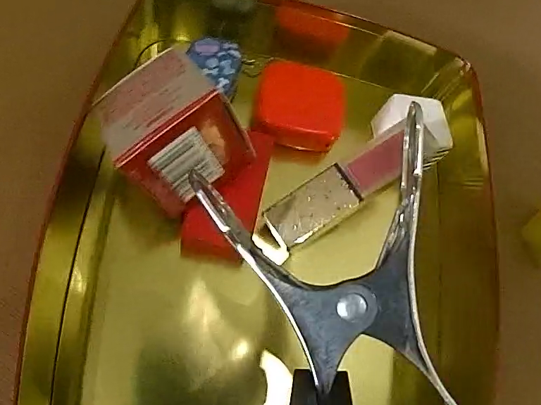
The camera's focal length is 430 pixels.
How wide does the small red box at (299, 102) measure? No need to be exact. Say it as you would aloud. forty-seven millimetres
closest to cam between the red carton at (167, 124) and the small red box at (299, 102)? the red carton
